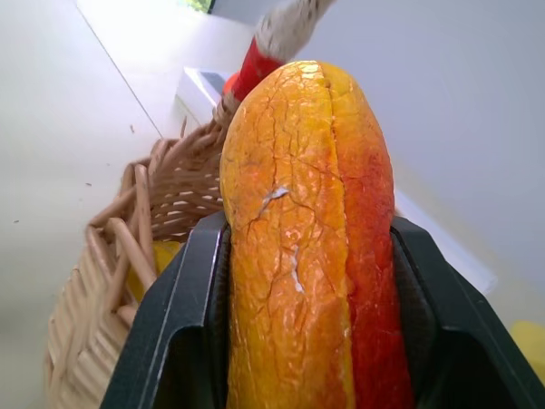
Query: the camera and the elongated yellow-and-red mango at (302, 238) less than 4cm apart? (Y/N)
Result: N
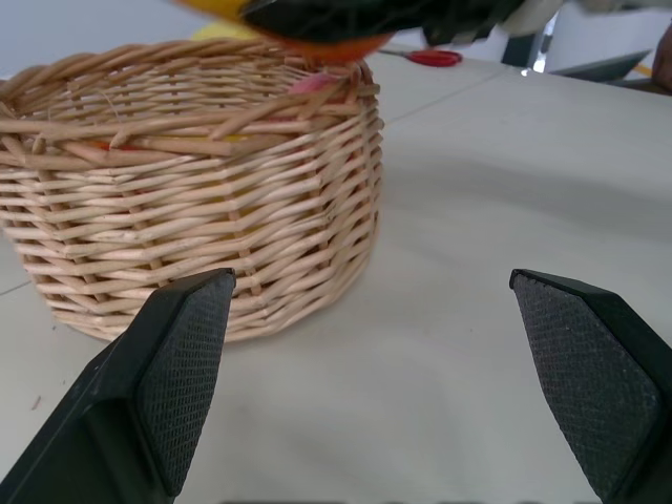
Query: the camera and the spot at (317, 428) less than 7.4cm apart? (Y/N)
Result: N
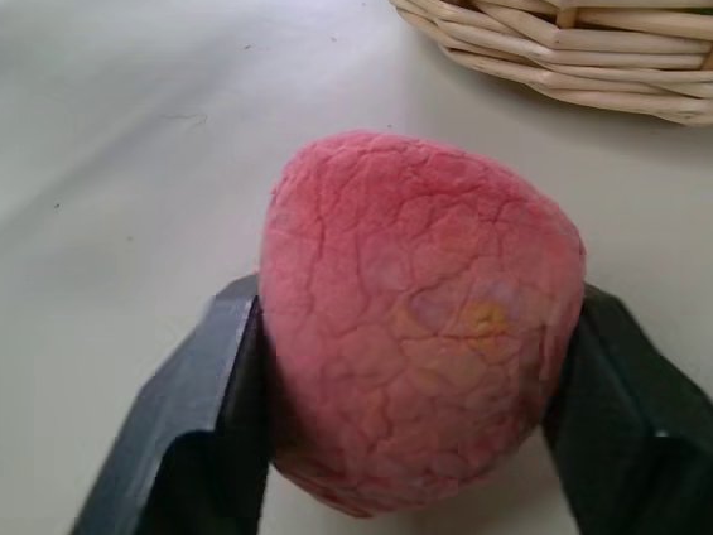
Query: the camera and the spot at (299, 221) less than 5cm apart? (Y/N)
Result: N
